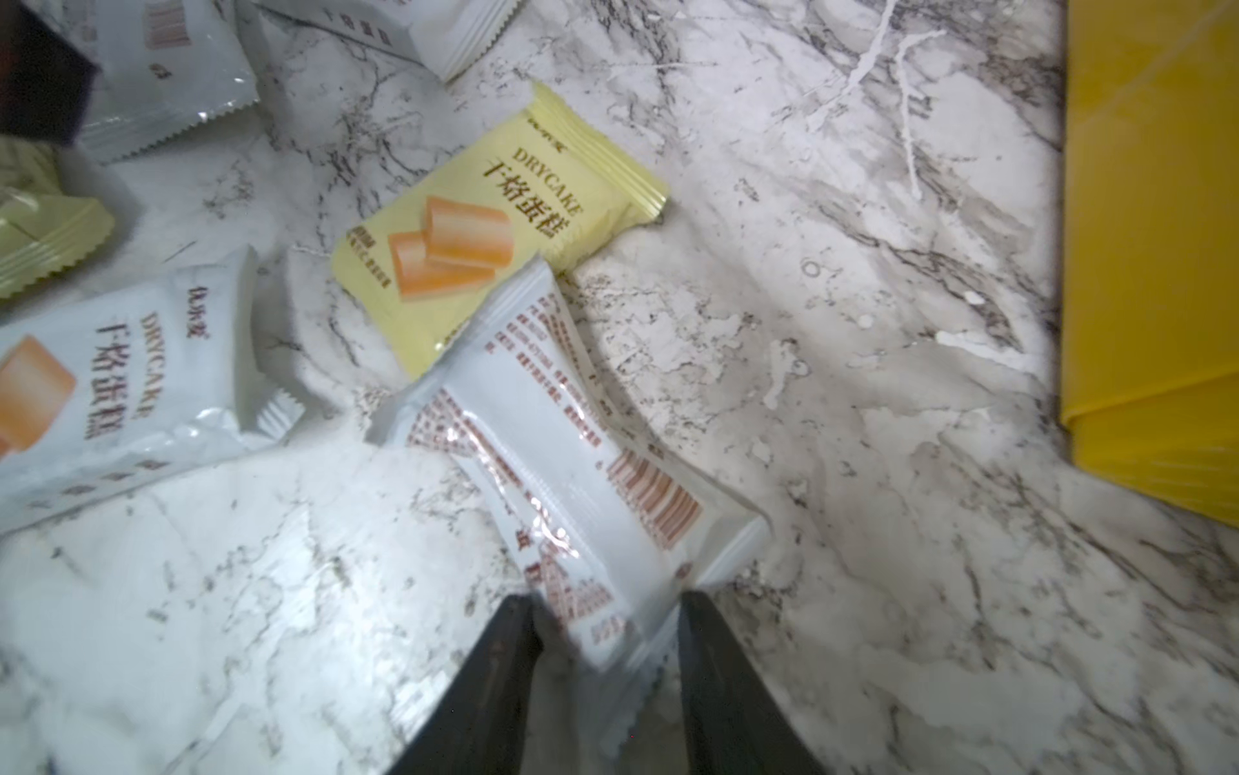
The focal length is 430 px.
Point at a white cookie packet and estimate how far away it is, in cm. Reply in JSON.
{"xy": [621, 531], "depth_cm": 9.0}
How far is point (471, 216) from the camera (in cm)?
11.7
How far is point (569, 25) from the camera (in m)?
0.17
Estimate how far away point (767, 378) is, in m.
0.12
